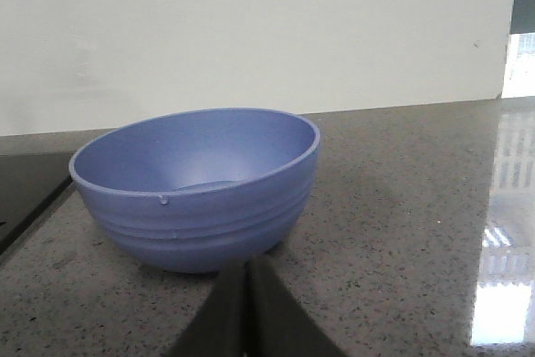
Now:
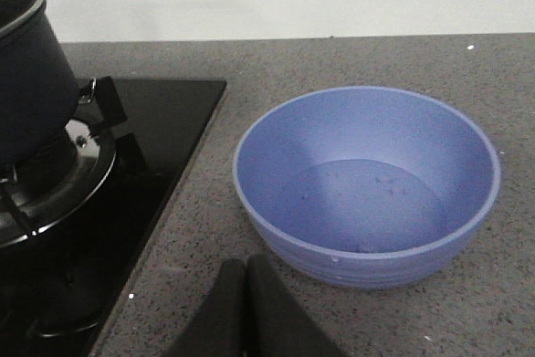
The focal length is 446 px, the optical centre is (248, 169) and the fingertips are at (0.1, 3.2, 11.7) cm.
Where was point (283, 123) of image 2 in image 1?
[133, 143]
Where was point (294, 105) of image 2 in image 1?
[143, 126]
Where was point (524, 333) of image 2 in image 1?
[372, 292]
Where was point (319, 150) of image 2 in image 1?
[177, 175]
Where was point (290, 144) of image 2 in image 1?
[144, 165]
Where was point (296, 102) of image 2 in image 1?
[145, 123]
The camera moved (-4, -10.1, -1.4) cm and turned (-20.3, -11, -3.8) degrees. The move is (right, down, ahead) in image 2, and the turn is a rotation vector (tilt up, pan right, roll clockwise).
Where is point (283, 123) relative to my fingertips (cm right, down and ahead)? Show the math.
Same point in image 1: (133, 143)
Lens distortion: small
With the camera's turn undone = (133, 143) rotated by (20.3, 11, 3.8) degrees = (223, -28)
Shift in y = -28 - 123 = -151 px
Pixels from centre = -28 - 169 = -197 px
Depth = (focal length * move down - pixels from centre * move ahead) / shift = (446 * (-10.1) - (-197) * (-1.4)) / (-151) = (-4504.6 - 275.8) / (-151) = -4780.4 / (-151) = 31.7 cm
Right of the camera = (x - centre x) * depth / focal length = (283 - 248) * 31.7 / 446 = 2.5 cm
Down from the camera = (y - centre y) * depth / focal length = (123 - 169) * 31.7 / 446 = -3.3 cm
From the fingertips = (right, down, depth) - fingertips = (2.5, -3.3, 31.7) - (0.1, 3.2, 11.7) = (2.4, -6.5, 20.0) cm
Between the fingers? no
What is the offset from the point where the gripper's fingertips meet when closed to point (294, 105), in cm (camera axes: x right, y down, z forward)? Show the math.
Same point in image 1: (143, 126)
Lens distortion: small
With the camera's turn undone = (143, 126) rotated by (20.3, 11, 3.8) degrees = (234, -48)
Shift in y = -48 - 105 = -153 px
Pixels from centre = -48 - 169 = -217 px
Depth = (focal length * move down - pixels from centre * move ahead) / shift = (446 * (-10.1) - (-217) * (-1.4)) / (-153) = (-4504.6 - 303.8) / (-153) = -4808.4 / (-153) = 31.4 cm
Right of the camera = (x - centre x) * depth / focal length = (294 - 248) * 31.4 / 446 = 3.2 cm
Down from the camera = (y - centre y) * depth / focal length = (105 - 169) * 31.4 / 446 = -4.5 cm
From the fingertips = (right, down, depth) - fingertips = (3.2, -4.5, 31.4) - (0.1, 3.2, 11.7) = (3.1, -7.7, 19.7) cm
Between the fingers? no
